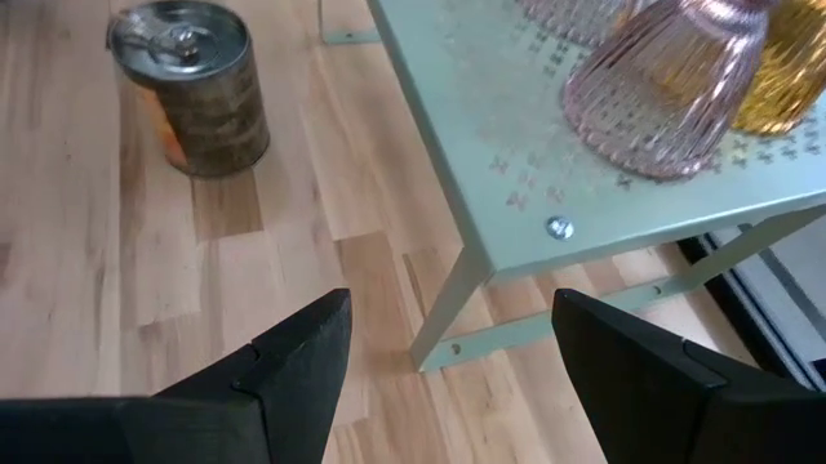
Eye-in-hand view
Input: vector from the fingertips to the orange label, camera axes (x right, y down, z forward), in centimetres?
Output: (-17.4, -7.4, 16.5)
